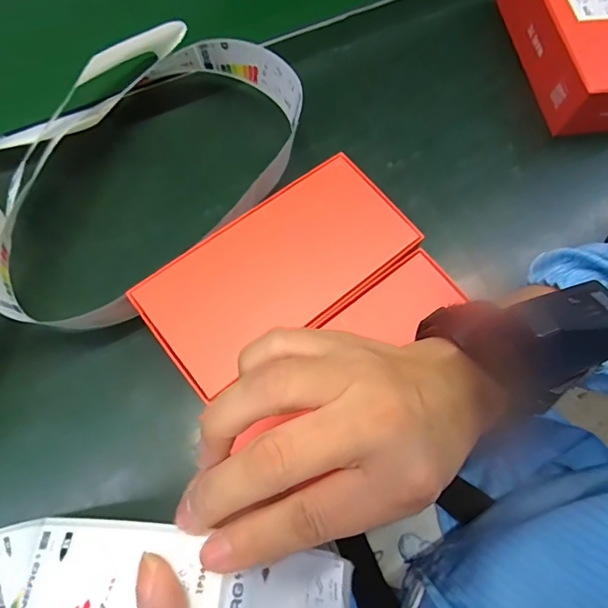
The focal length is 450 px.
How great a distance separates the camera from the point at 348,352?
0.574 feet

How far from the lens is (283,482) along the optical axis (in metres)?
0.143

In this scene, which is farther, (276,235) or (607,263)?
(276,235)

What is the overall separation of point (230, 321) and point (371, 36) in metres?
0.337

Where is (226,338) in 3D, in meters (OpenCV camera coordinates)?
(-0.049, 0.022, 0.284)

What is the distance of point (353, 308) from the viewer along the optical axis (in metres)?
0.295

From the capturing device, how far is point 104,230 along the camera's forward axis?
1.195ft

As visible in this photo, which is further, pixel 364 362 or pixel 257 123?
pixel 257 123

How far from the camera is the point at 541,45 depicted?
400mm

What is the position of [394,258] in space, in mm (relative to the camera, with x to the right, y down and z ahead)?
(63, -31, 304)

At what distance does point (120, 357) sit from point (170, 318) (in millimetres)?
69

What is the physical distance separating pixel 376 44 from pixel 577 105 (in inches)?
7.75

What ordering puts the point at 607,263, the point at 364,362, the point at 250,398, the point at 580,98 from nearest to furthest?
the point at 250,398 → the point at 364,362 → the point at 607,263 → the point at 580,98

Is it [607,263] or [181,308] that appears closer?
[607,263]

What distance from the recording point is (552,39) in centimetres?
38.7

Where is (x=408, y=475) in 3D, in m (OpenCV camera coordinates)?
(0.035, 0.057, 0.148)

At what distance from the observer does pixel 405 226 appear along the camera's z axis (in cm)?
30.9

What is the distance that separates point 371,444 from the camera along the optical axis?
0.150 meters

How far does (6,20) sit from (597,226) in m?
2.446

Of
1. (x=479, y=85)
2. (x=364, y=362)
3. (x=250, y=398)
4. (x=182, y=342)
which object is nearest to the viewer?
(x=250, y=398)

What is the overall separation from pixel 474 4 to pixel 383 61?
13.2 cm

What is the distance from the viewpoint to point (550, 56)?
0.393 meters

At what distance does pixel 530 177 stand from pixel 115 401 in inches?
15.19
